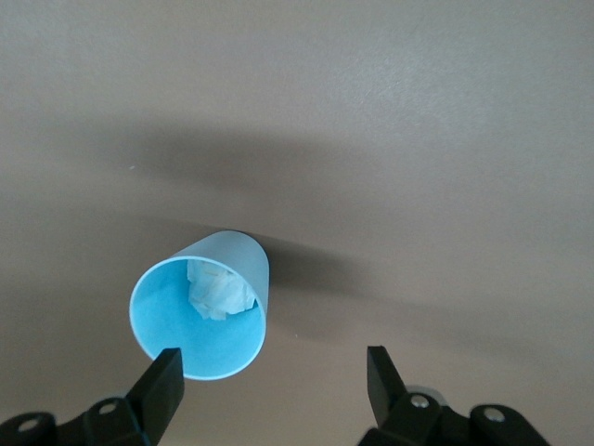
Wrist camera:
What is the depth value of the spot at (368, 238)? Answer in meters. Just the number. 0.262
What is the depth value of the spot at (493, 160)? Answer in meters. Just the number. 0.241
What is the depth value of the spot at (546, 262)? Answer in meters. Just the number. 0.258
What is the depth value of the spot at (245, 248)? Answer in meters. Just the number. 0.238
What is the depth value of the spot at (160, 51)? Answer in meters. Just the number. 0.236
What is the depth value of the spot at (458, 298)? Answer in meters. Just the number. 0.271
